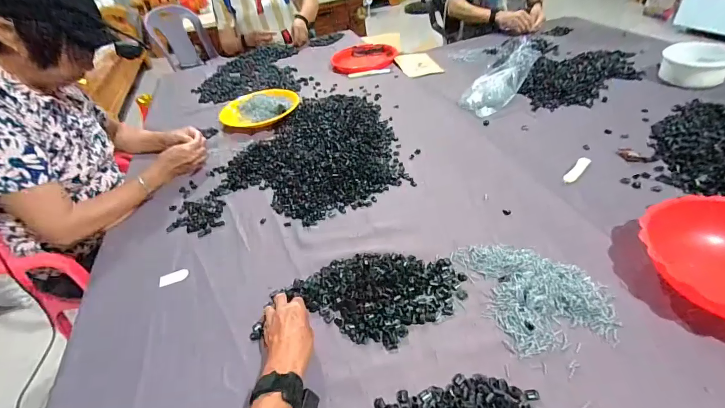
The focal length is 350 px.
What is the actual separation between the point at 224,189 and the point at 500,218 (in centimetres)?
61.3

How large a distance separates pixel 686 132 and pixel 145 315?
1.180 meters

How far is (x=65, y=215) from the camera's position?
2.439ft

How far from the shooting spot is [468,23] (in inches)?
63.17

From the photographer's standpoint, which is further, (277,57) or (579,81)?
(277,57)

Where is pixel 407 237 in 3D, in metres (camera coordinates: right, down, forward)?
(0.083, 0.061, 0.653)

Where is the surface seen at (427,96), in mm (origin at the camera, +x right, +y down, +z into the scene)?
(207, -340, 1123)

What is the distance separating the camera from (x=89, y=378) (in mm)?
510

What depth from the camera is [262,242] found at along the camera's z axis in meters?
0.701

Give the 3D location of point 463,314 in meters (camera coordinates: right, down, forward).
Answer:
(0.152, 0.166, 0.531)

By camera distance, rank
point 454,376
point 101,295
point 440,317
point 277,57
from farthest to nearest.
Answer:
point 277,57 > point 101,295 > point 440,317 > point 454,376

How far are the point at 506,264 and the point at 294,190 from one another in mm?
449

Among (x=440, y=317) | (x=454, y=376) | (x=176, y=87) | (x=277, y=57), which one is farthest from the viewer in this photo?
(x=277, y=57)

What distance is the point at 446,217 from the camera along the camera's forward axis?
27.16 inches

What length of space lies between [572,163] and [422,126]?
0.376 metres

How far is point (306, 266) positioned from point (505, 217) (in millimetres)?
390

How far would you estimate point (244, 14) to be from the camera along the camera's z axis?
1696mm

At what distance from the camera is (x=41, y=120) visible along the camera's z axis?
0.717m

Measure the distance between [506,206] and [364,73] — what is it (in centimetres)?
79.5

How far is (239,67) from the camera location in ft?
4.803

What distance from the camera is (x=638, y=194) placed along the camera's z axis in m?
0.700

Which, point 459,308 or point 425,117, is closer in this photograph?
point 459,308

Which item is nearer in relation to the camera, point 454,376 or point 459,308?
point 454,376
